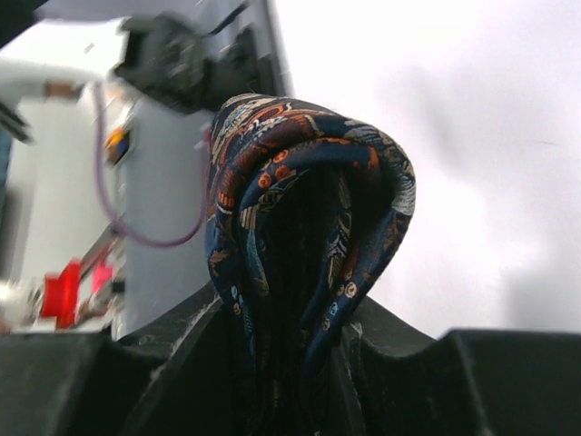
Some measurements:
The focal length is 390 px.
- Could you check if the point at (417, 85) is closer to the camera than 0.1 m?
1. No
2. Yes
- 1.
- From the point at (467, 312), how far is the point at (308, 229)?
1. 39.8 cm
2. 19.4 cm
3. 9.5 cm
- 2.
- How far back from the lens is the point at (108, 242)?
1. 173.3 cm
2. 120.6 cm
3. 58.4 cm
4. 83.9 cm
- 4.
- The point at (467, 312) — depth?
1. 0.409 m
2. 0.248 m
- 2.
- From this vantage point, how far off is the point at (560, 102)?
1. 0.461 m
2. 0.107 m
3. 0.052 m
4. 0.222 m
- 4.
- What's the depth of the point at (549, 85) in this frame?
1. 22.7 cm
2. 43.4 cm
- 1.
